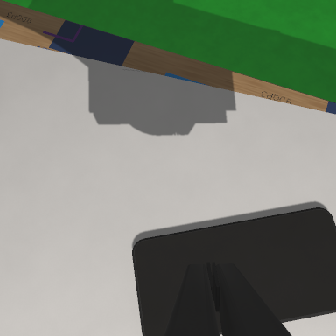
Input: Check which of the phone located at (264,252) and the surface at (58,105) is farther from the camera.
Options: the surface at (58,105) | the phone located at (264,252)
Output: the surface at (58,105)
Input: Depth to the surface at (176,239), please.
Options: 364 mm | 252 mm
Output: 252 mm
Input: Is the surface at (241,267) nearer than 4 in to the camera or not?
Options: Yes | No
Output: No
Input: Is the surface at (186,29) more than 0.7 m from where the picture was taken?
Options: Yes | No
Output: Yes
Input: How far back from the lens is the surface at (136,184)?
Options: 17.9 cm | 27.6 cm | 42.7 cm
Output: 27.6 cm
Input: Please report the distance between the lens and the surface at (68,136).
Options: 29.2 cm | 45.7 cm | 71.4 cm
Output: 29.2 cm
